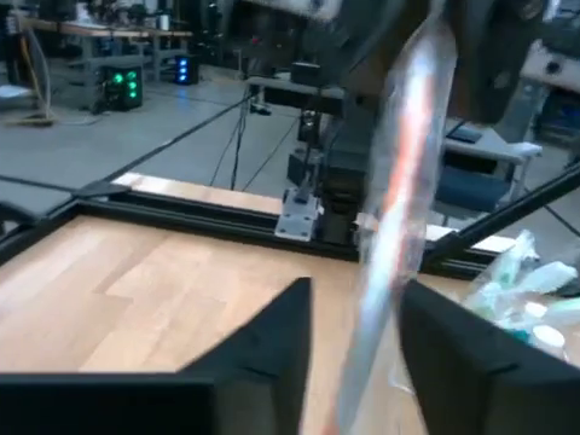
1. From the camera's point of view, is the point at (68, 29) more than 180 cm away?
yes
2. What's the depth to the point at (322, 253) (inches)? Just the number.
21.5
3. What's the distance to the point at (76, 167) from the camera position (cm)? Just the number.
291.2
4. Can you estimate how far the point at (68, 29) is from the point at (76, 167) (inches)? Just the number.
82.4
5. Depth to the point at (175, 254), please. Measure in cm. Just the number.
50.8
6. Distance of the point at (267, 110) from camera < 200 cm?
yes
